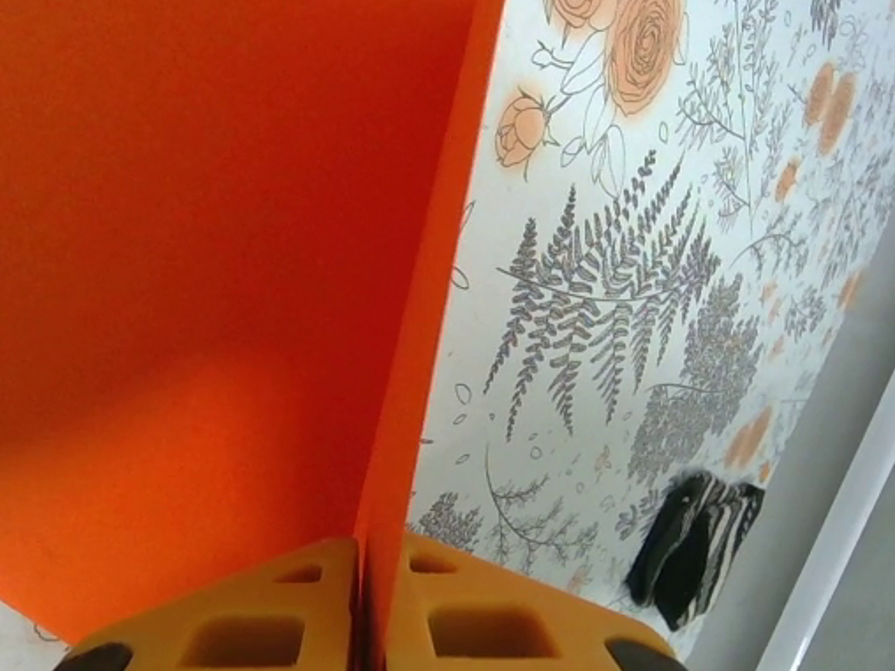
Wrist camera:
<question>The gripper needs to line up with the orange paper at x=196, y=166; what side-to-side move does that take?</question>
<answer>Left 2.5cm.</answer>
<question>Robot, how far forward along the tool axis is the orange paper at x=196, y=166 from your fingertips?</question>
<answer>About 3.1cm.</answer>
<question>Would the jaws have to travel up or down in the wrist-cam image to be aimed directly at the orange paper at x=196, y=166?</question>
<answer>Up.</answer>
